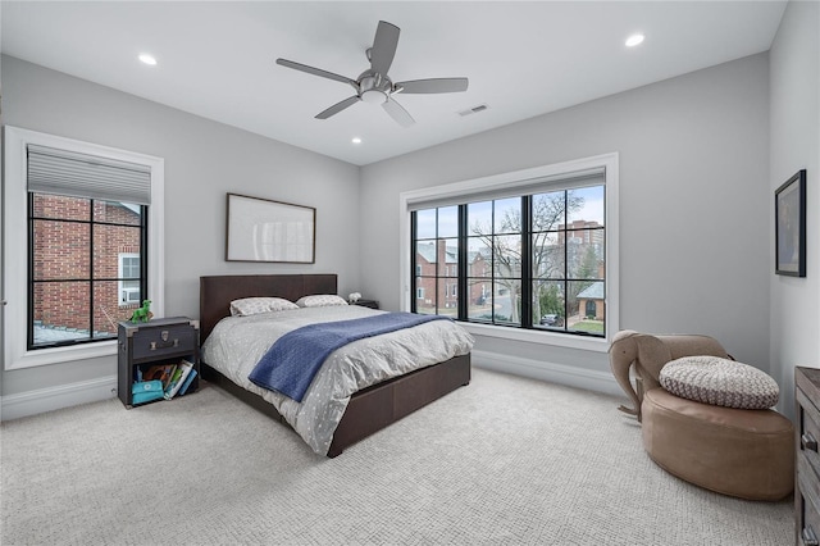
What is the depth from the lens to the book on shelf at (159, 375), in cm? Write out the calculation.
Edge pixels: (142, 371), (169, 384)
Real size parallel to the image plane: about 27.4 cm
Apparent size = sqrt((169 - 142)^2 + (384 - 371)^2) = 30 px
Focal length: about 350 px
Distance = focal length * real size / apparent size = 350 * 27.4 / 30 = 319.7 cm
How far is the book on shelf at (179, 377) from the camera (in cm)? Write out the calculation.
Edge pixels: (189, 361), (164, 398)
Real size parallel to the image plane: about 40.1 cm
Apparent size = sqrt((189 - 164)^2 + (398 - 361)^2) = 45 px
Distance = focal length * real size / apparent size = 350 * 40.1 / 45 = 311.9 cm
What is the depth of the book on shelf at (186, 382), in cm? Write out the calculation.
Edge pixels: (195, 368), (178, 396)
Real size parallel to the image plane: about 29.5 cm
Apparent size = sqrt((195 - 178)^2 + (396 - 368)^2) = 33 px
Distance = focal length * real size / apparent size = 350 * 29.5 / 33 = 312.9 cm
